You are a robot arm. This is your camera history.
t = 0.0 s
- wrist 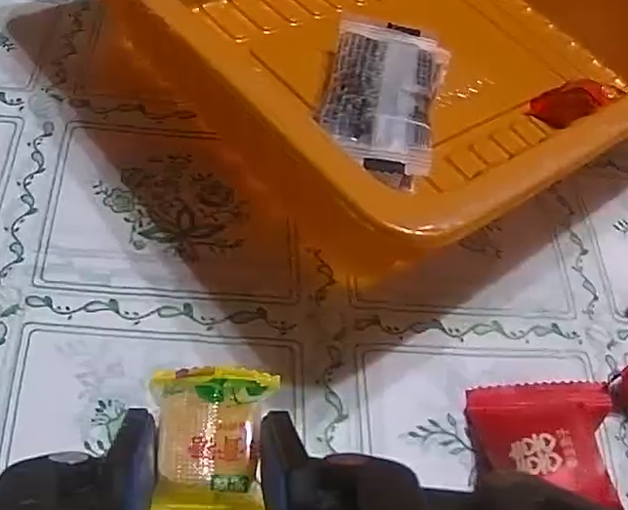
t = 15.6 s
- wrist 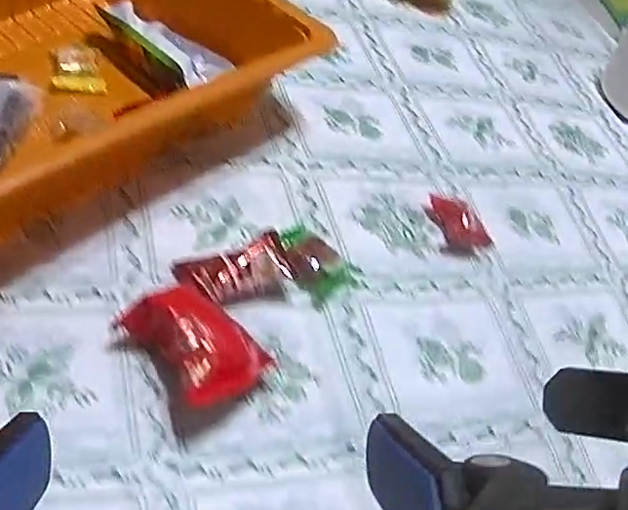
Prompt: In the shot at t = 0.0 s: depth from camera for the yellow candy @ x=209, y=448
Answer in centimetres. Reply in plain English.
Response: Relative to the camera, the yellow candy @ x=209, y=448 sits at a depth of 14.4 cm.

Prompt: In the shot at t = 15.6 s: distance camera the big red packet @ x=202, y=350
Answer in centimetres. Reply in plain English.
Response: In camera coordinates, the big red packet @ x=202, y=350 has a depth of 28.1 cm.

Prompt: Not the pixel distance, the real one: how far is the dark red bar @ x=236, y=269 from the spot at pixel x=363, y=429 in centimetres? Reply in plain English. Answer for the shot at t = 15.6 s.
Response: The 3D distance between the dark red bar @ x=236, y=269 and the spot at pixel x=363, y=429 comes to 9.2 cm.

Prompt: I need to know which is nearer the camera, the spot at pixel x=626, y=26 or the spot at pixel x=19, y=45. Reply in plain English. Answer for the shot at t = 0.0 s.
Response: Depth-wise, of the spot at pixel x=626, y=26 and the spot at pixel x=19, y=45, the nearer is the spot at pixel x=19, y=45.

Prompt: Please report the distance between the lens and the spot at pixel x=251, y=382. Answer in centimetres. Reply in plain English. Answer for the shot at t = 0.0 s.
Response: The camera is separated from the spot at pixel x=251, y=382 by 15.6 cm.

